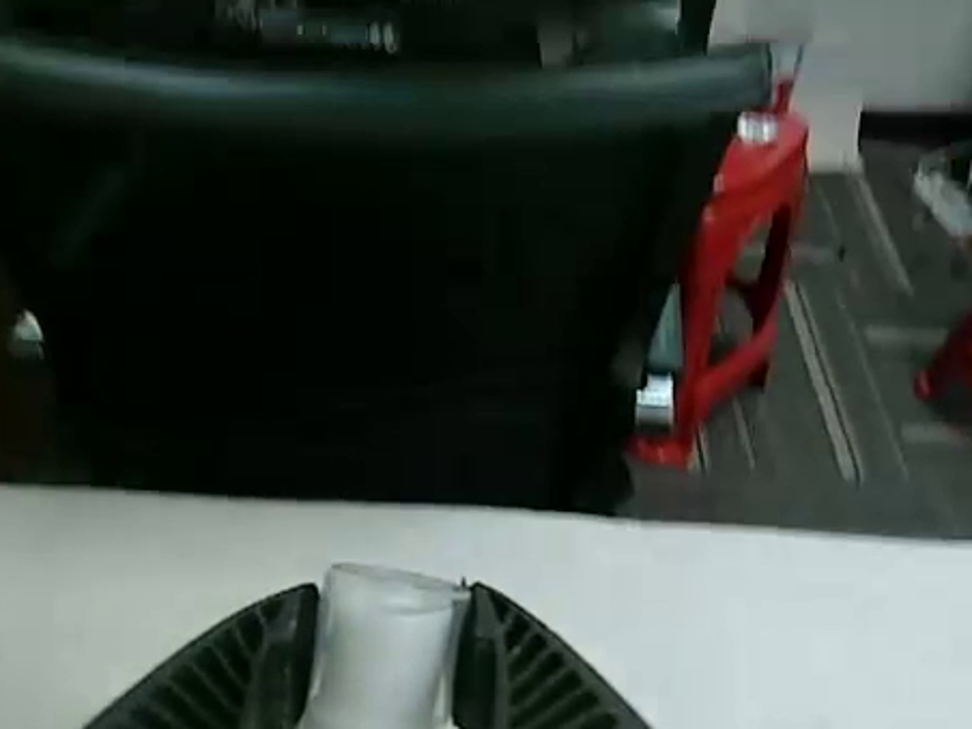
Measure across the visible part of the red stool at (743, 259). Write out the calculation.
True size ~ 48.6 cm
Opposite edges: (682, 464), (788, 114)
Size in pixels = sqrt((788 - 682)**2 + (464 - 114)**2) = 366 px
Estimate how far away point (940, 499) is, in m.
1.380
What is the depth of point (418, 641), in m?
0.131
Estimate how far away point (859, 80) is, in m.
1.876
